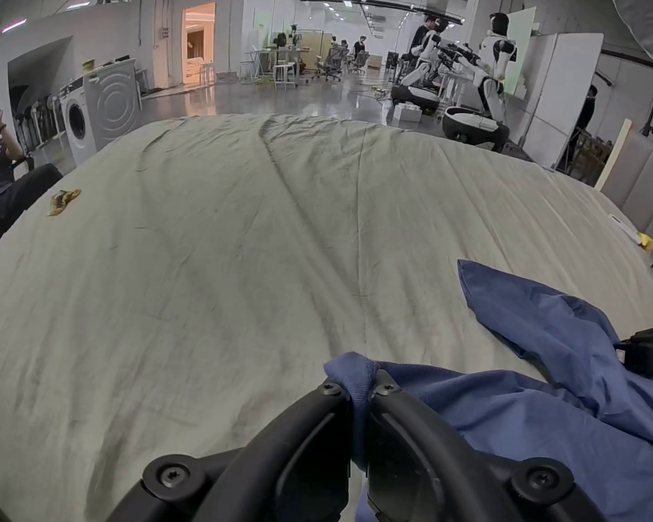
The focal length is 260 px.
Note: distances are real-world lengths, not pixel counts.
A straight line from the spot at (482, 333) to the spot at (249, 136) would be 625 millimetres long.
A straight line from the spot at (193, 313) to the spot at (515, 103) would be 4201 millimetres long.
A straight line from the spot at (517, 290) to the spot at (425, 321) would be 134 millimetres long.
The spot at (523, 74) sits 2116 millimetres from the camera.
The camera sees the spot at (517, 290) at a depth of 248 millimetres.
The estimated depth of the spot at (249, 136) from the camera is 574 millimetres.
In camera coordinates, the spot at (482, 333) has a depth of 223 millimetres.
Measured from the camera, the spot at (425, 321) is 232 millimetres away.
